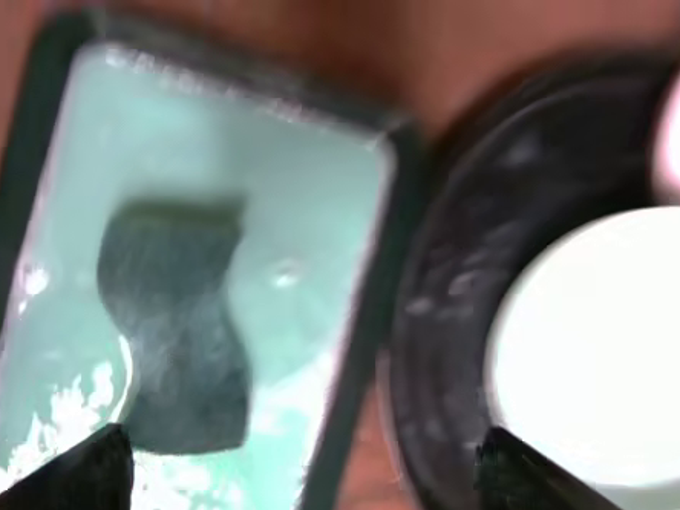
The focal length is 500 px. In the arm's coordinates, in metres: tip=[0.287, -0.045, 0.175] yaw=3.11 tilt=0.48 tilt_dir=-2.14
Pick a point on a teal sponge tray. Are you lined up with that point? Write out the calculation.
Teal sponge tray: pixel (58, 184)
Going straight down, the gripper lands at: (218, 325)
Error right in the picture ≈ -0.077 m
Error up in the picture ≈ 0.072 m
Picture right, in the arm's axes = (cos(yaw), sin(yaw)) = (cos(3.11), sin(3.11)) = (-1.000, 0.032)
Picture up, in the arm's axes = (-sin(yaw), cos(yaw)) = (-0.032, -1.000)
Move = error right · picture right + error up · picture up = -0.077 · (-1.000, 0.032) + 0.072 · (-0.032, -1.000) = (0.075, -0.074) m
New position = tip + move = (0.287, -0.045) + (0.075, -0.074) = (0.362, -0.119) m
Distance to move = √(0.075² + (-0.074)²) = 0.105 m
Lined up (within 0.02 m)? 0.105 ≥ 0.02, so no
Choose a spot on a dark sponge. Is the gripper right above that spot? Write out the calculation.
Dark sponge: pixel (176, 328)
Going straight down, the gripper lands at: (218, 325)
Error right in the picture ≈ -0.021 m
Error up in the picture ≈ -0.001 m
Picture right, in the arm's axes = (cos(yaw), sin(yaw)) = (cos(3.11), sin(3.11)) = (-1.000, 0.032)
Picture up, in the arm's axes = (-sin(yaw), cos(yaw)) = (-0.032, -1.000)
Move = error right · picture right + error up · picture up = -0.021 · (-1.000, 0.032) + (-0.001) · (-0.032, -1.000) = (0.021, 0.000) m
New position = tip + move = (0.287, -0.045) + (0.021, 0.000) = (0.308, -0.045) m
Distance to move = √(0.021² + 0.000²) = 0.021 m
Lined up (within 0.02 m)? 0.021 ≥ 0.02, so no
